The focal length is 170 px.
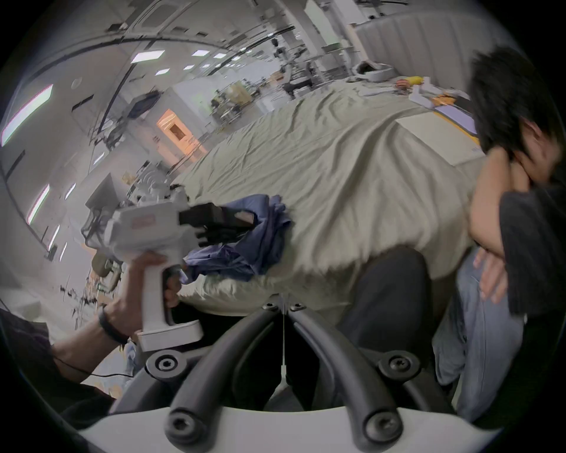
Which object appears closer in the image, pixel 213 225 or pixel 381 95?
pixel 213 225

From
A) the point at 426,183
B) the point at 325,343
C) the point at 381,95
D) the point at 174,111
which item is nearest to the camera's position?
the point at 325,343

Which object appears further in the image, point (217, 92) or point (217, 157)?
point (217, 92)

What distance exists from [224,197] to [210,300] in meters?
0.300

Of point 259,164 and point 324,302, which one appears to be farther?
point 259,164

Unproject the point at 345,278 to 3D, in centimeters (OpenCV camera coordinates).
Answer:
(9.0, 7.4, 22.3)

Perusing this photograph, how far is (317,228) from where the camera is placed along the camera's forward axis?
25.9 centimetres

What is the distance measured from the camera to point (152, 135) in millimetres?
5213

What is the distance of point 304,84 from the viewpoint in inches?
111.79

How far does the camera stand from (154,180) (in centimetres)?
224.2

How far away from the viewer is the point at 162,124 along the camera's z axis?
519.8cm

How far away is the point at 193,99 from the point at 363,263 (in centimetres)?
798.7

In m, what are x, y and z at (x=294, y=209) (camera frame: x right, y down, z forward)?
(0.021, -0.033, 0.312)

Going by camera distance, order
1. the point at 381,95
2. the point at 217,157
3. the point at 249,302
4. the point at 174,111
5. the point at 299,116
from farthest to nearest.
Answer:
the point at 174,111 → the point at 217,157 → the point at 299,116 → the point at 381,95 → the point at 249,302

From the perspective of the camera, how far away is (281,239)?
0.278 m

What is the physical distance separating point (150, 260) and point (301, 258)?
0.209 metres

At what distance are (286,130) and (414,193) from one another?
0.514 m

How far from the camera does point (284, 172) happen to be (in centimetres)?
40.2

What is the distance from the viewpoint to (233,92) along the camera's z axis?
5110mm

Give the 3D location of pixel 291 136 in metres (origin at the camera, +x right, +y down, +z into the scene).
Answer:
(0.028, -0.309, 0.517)

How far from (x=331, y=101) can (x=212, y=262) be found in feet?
2.474

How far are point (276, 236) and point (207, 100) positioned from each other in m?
7.735

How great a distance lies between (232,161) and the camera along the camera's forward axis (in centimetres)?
64.8
